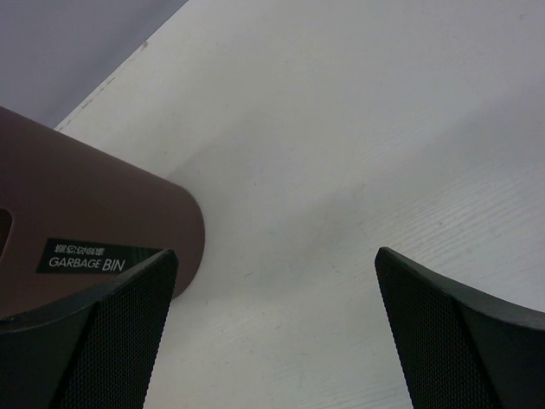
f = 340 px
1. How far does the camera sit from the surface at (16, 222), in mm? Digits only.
222
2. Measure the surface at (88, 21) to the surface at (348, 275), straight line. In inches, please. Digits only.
21.2
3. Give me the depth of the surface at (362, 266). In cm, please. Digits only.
30.4
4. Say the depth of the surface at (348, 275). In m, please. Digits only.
0.309
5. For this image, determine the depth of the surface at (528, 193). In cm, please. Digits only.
25.3
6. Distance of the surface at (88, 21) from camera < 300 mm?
no
